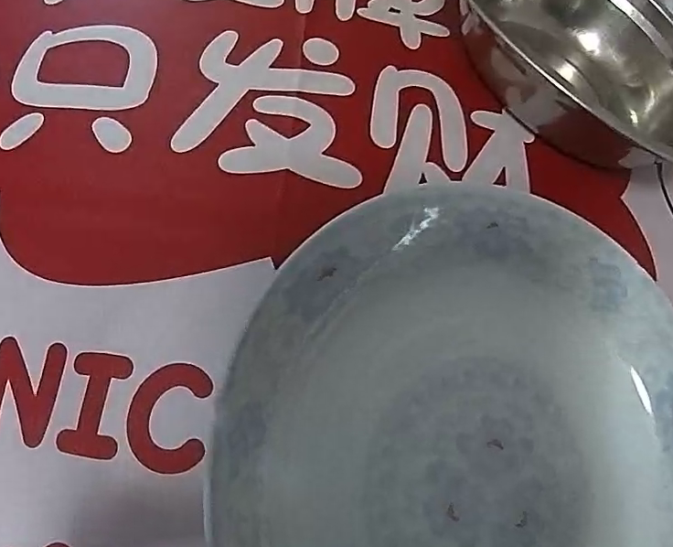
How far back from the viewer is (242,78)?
0.687 feet

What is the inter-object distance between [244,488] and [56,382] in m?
0.067

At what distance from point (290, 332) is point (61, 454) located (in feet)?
0.243

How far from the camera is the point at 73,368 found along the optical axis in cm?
15.1

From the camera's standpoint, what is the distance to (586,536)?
161 mm

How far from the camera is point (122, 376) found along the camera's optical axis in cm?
15.3

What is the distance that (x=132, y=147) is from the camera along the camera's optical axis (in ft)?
0.610

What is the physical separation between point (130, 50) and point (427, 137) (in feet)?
0.395

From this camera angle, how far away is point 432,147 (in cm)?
21.5

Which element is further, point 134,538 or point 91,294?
point 91,294

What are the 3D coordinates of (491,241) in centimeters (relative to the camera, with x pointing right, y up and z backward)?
(5.0, 1.2, -17.8)

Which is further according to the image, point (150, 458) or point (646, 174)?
point (646, 174)

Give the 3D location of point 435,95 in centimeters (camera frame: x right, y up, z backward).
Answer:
(4.4, 7.6, -22.9)

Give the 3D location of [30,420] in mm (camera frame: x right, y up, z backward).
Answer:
(-88, -40, -141)

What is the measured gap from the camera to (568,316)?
0.600 feet

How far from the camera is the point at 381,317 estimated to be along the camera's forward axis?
166 mm

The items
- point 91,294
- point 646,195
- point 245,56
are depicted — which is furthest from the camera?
point 646,195

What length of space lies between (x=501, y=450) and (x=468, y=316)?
0.142 feet

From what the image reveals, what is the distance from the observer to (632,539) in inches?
6.30

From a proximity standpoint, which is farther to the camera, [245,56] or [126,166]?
[245,56]

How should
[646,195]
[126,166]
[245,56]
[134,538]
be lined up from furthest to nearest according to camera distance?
[646,195], [245,56], [126,166], [134,538]

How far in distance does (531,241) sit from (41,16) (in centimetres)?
21.5

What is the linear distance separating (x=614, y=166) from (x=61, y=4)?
0.248m
